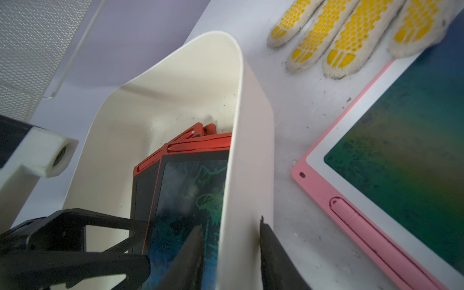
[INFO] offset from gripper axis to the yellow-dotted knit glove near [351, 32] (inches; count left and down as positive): -3.9, -4.1
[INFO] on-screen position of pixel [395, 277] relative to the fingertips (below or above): below
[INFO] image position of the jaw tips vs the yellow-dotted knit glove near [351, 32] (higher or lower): lower
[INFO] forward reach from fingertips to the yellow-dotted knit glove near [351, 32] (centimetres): 9.4
